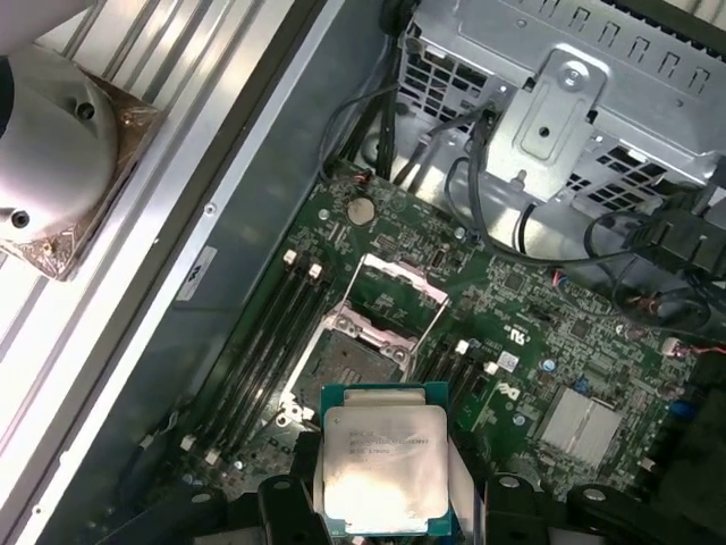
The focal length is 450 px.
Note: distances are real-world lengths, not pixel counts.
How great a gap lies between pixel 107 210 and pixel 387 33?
256mm

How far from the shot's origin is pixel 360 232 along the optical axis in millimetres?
333

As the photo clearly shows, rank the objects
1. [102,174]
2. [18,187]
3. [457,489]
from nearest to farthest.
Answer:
[457,489] < [18,187] < [102,174]

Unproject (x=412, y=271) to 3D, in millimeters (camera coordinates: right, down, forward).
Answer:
(38, -4, 328)

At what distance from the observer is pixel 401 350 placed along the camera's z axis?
0.32 metres

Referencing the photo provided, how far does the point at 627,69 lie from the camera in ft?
0.83

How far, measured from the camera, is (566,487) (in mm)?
316

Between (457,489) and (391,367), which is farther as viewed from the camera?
(391,367)

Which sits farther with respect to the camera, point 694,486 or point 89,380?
point 694,486

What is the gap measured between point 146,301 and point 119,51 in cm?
30.1

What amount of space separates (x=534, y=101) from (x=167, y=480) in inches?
13.71

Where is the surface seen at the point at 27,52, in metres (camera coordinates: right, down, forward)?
(-0.234, -0.158, 0.314)

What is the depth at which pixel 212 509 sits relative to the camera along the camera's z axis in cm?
10.2

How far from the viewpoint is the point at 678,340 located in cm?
32.2

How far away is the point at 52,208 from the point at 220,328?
15.8 cm

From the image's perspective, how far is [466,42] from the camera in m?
0.26

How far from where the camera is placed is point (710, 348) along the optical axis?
0.29 m

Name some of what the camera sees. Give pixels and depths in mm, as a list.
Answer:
- open socket (356, 366): 322 mm
- chip (380, 460): 153 mm
